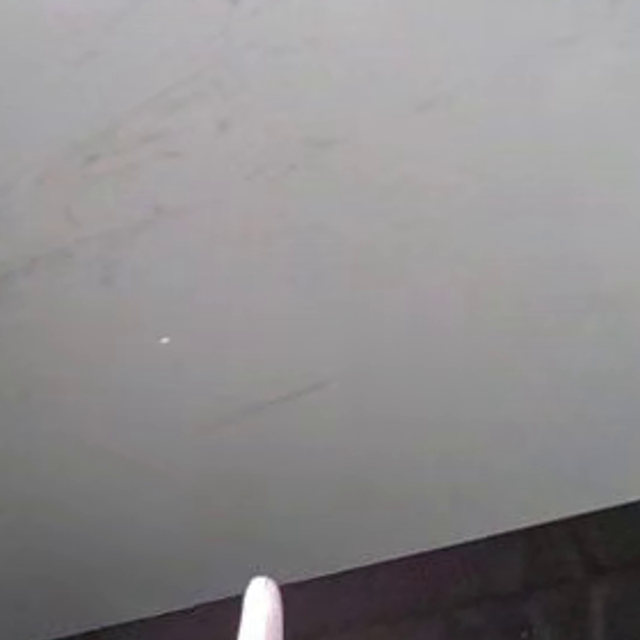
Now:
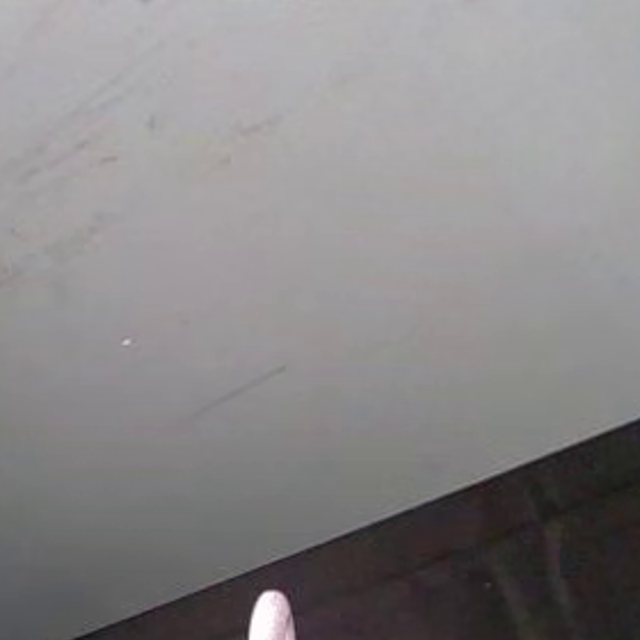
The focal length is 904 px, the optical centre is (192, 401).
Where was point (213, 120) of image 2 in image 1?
[286, 129]
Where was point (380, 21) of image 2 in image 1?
[468, 52]
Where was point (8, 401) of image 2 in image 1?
[38, 383]
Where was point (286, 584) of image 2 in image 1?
[313, 605]
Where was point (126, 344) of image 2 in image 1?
[165, 341]
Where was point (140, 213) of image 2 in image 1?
[198, 213]
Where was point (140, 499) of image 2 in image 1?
[156, 498]
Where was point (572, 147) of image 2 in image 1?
out of view
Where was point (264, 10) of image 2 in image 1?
[352, 26]
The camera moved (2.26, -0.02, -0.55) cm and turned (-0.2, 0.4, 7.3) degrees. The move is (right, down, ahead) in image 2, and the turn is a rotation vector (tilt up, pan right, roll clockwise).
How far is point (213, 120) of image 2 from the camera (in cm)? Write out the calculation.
Same point in image 1: (286, 129)
Lens distortion: small
Corrected for the turn = (286, 129) rotated by (0.2, -0.4, -7.3) degrees = (244, 116)
Shift in x = 244 − 213 = 31 px
Pixels from centre = 244 − 192 = 52 px
Depth = (focal length × move right − pixels from centre × move ahead) / shift = (904 × 2.26 − 52 × (-0.55)) / 31 = (2043.04 − (-28.6)) / 31 = 2071.64 / 31 = 66.8 cm
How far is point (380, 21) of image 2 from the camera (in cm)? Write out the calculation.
Same point in image 1: (468, 52)
Lens distortion: small
Corrected for the turn = (468, 52) rotated by (0.2, -0.4, -7.3) degrees = (415, 17)
Shift in x = 415 − 380 = 35 px
Pixels from centre = 415 − 192 = 223 px
Depth = (focal length × move right − pixels from centre × move ahead) / shift = (904 × 2.26 − 223 × (-0.55)) / 35 = (2043.04 − (-122.65)) / 35 = 2165.69 / 35 = 61.9 cm
